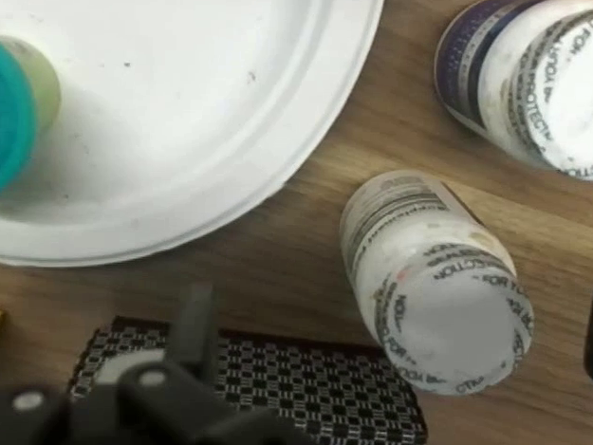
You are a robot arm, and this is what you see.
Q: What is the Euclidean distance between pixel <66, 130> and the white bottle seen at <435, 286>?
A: roughly 0.144 m
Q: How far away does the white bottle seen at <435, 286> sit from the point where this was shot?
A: roughly 0.176 m
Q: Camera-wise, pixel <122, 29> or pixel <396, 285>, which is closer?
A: pixel <396, 285>
